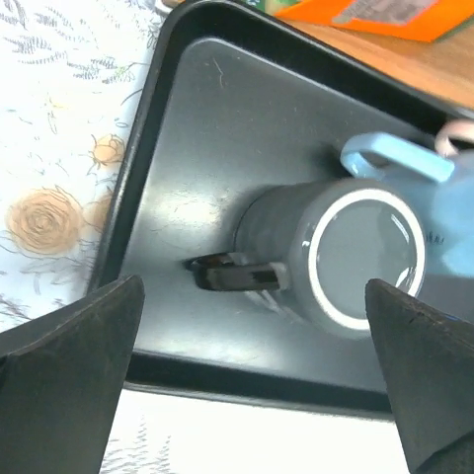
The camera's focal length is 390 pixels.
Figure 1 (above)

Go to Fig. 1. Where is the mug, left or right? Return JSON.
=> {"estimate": "right"}
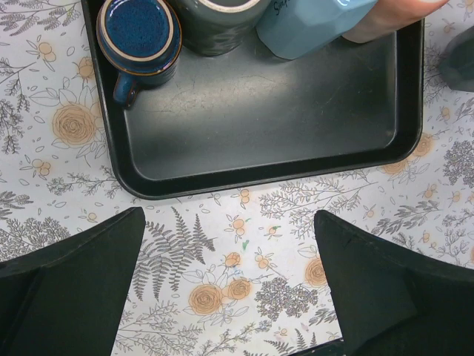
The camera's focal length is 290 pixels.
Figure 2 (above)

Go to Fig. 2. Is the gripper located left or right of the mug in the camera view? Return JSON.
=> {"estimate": "right"}
